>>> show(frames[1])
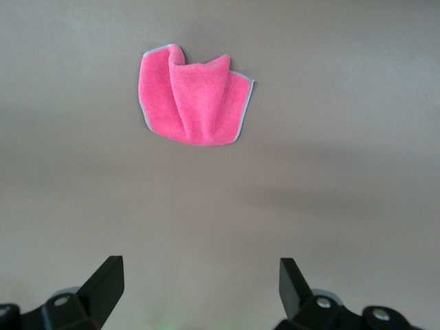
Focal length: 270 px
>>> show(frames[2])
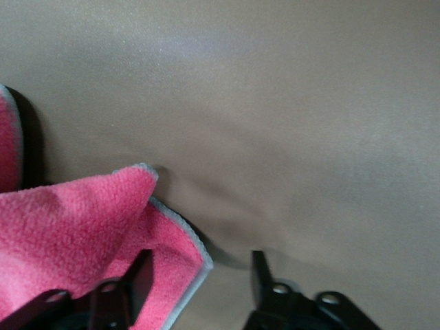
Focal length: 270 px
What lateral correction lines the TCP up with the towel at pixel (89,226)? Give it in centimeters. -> 5.2 centimeters to the left.
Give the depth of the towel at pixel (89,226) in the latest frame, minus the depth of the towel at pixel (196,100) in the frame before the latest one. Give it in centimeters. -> -33.2 centimeters.
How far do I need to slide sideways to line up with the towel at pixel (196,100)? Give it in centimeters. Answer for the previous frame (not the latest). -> 3.0 centimeters to the left.
